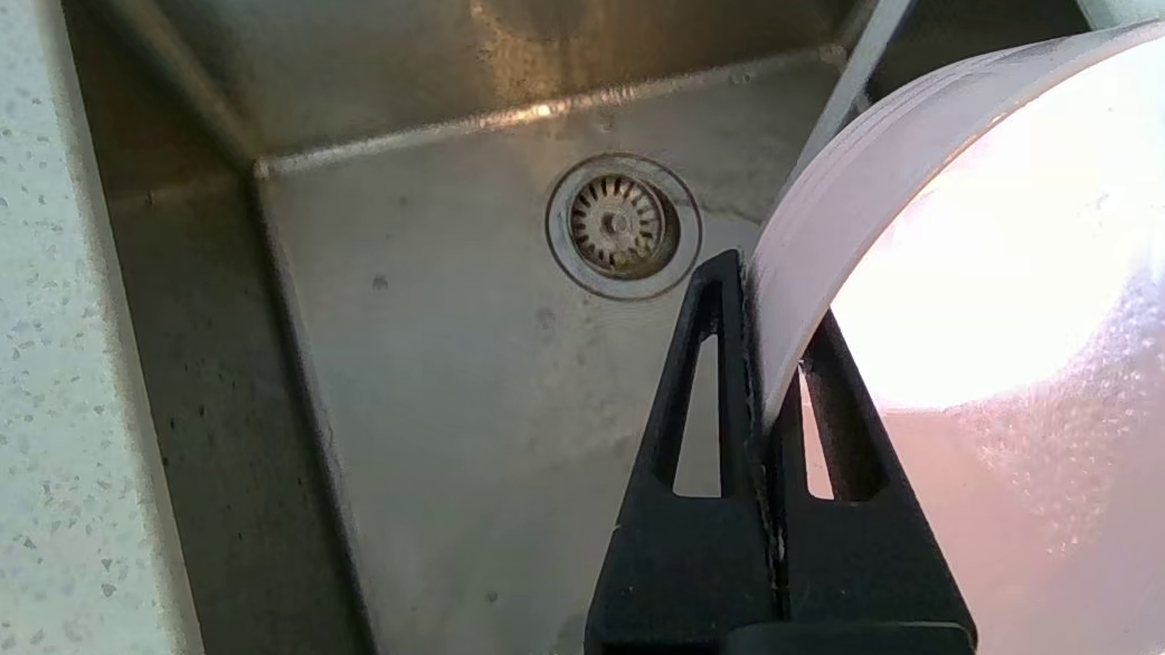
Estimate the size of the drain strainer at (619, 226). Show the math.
True size ≈ 11.3 cm
Endpoints: (547, 226), (699, 226)
Size in the image = 699 − 547 = 152 px
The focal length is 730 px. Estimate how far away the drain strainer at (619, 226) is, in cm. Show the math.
Distance from the camera = focal length × true size / size in the image = 730 × 11.3 / 152 = 54.3 cm
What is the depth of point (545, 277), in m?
0.518
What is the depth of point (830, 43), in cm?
60.5
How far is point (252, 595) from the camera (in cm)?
30.1
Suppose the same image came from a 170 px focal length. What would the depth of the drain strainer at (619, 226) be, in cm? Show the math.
Distance from the camera = focal length × true size / size in the image = 170 × 11.3 / 152 = 12.6 cm
